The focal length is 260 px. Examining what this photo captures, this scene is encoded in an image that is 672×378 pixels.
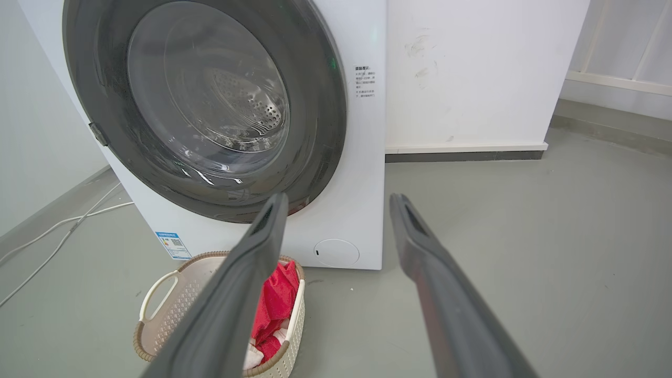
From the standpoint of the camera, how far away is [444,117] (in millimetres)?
998

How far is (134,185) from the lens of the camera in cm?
59.3

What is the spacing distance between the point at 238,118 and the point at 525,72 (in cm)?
96.8

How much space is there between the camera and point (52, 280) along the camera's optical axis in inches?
30.38

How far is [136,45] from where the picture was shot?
421mm

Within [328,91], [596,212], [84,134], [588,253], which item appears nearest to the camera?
[328,91]

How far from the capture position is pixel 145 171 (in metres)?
0.522

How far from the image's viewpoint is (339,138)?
1.311ft

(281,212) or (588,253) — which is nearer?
(281,212)

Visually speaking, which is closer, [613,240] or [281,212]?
[281,212]

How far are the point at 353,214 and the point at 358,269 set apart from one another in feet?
0.632

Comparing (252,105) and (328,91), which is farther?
(252,105)

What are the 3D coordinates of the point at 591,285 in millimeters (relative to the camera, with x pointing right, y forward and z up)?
(621, 593, -240)

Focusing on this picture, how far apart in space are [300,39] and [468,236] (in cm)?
69.9

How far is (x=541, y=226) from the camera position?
761 mm

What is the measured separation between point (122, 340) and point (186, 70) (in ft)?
2.094

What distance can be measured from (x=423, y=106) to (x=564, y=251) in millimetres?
635

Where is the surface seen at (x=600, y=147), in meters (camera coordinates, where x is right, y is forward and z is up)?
(1.156, 1.073, 0.166)

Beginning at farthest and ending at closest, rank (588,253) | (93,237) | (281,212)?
(93,237) > (588,253) > (281,212)

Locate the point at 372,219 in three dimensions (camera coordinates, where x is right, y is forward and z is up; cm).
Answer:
(8.3, 56.2, -7.2)

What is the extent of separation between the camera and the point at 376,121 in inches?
16.97

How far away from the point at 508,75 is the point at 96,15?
110.3cm

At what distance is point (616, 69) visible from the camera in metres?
1.153
